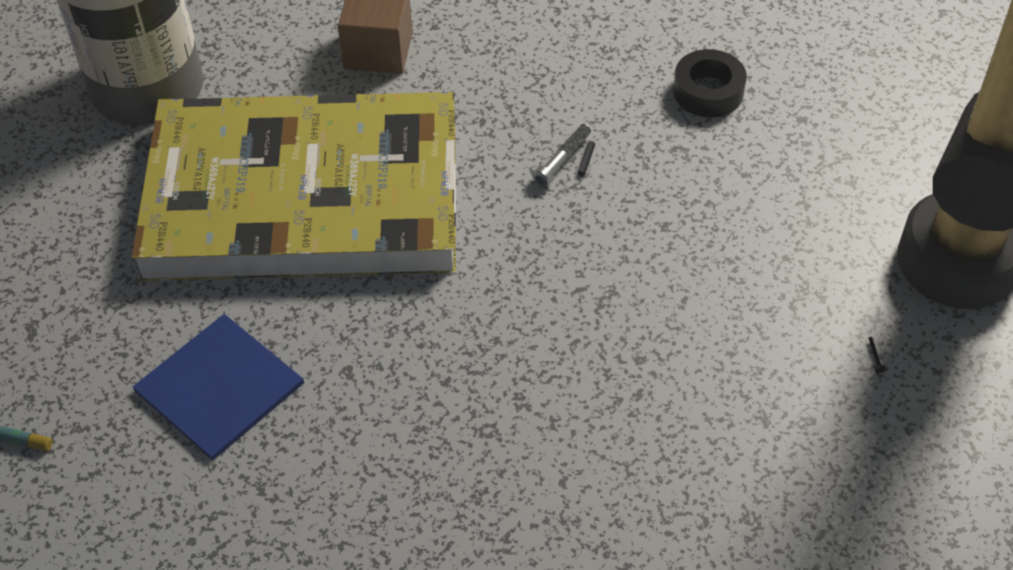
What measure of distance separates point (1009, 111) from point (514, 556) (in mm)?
397

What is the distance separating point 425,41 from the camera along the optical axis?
1.136m

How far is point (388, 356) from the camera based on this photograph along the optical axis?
0.955 m

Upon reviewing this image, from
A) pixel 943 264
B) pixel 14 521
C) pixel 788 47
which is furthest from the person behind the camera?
pixel 788 47

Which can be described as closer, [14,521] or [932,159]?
[14,521]

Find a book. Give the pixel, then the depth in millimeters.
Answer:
(299, 187), 1010 millimeters

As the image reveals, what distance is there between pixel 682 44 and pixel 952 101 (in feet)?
0.691

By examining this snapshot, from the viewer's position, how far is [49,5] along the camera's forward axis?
1.167 meters

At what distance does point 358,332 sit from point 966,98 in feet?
1.638

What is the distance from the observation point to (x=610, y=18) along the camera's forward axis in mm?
1150

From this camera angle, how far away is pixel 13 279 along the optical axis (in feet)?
3.272

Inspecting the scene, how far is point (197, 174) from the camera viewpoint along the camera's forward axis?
1.019 m

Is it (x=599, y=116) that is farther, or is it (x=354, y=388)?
(x=599, y=116)

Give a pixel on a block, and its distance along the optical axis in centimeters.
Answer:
(375, 35), 108.4 centimeters

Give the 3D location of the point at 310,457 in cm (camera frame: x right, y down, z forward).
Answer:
(-12.4, 11.0, 90.8)

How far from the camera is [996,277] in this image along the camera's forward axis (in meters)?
0.946

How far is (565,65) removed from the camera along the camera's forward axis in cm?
111.8

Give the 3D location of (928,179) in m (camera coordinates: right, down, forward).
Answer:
(0.308, -0.077, 1.043)

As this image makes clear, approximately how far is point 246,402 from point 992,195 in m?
0.489
